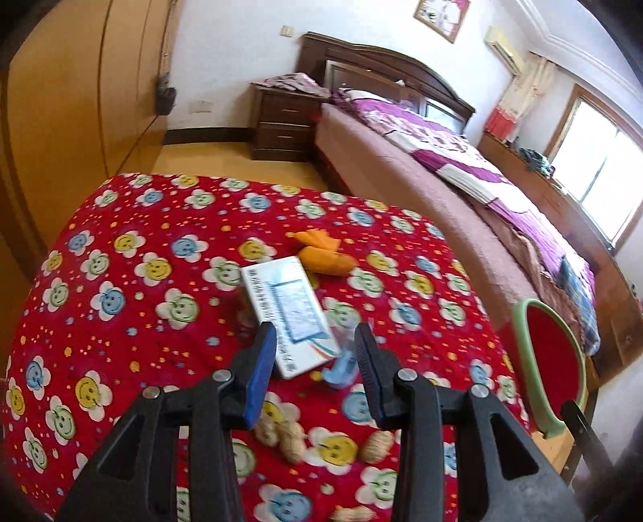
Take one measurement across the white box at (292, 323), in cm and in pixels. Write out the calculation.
Actual size ~ 8.7 cm
Opposite edges: (265, 262), (313, 368)
Size in the image = sqrt((313 - 265)**2 + (368 - 262)**2) = 116 px
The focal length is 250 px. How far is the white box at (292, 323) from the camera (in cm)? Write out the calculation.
Depth = focal length * actual size / size in the image = 250 * 8.7 / 116 = 18.8 cm
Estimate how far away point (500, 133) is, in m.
2.20
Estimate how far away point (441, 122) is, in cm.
201.8
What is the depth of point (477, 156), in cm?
179.9
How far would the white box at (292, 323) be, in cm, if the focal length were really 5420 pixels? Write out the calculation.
Depth = focal length * actual size / size in the image = 5420 * 8.7 / 116 = 406.5 cm
